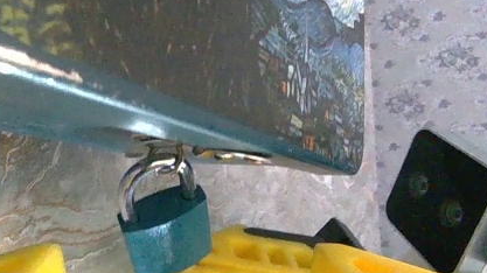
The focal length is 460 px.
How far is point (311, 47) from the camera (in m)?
0.12
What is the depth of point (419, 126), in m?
0.62
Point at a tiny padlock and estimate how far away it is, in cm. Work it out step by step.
Pixel: (166, 228)
Endpoints: (121, 228), (206, 200)
Span in the image = √((206 − 121)² + (228 − 200)²) = 89 px
Actual span ≈ 2.5 cm
Depth = focal length × actual span / span in the image = 460 × 2.5 / 89 = 12.9 cm
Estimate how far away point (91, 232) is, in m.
0.15
